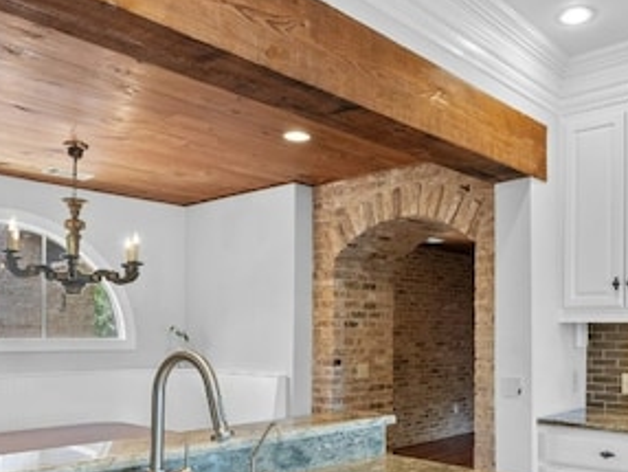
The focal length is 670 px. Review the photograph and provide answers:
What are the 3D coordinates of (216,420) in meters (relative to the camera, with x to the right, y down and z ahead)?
(-0.24, 0.46, 1.65)

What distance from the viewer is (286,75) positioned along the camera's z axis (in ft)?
6.80

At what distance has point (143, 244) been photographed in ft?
19.0

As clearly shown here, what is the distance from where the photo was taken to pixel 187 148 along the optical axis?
421cm

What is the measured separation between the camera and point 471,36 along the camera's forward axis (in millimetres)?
2819

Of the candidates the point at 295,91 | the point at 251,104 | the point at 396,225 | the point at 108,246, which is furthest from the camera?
the point at 108,246

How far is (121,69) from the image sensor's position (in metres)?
3.00

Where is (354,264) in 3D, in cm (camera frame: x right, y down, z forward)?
(31, 22, 484)

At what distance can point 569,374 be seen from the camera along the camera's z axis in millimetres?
3418

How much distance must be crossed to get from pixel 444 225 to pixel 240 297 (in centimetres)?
194

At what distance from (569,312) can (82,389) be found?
3827 mm

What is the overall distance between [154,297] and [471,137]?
12.3 ft

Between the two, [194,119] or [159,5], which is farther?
[194,119]

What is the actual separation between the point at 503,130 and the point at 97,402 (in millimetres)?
3967

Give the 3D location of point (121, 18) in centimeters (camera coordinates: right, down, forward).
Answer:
(-45, -51, 176)

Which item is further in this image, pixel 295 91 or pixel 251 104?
pixel 251 104

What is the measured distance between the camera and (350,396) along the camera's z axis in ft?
15.3

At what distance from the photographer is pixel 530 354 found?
3.17m

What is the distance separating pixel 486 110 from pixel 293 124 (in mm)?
1057

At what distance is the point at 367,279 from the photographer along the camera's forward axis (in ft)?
16.1

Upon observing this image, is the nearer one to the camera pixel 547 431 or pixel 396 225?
pixel 547 431

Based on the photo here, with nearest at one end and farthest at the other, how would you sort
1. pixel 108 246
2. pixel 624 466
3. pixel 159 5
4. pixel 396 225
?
pixel 159 5
pixel 624 466
pixel 396 225
pixel 108 246

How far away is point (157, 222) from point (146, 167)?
1.21m
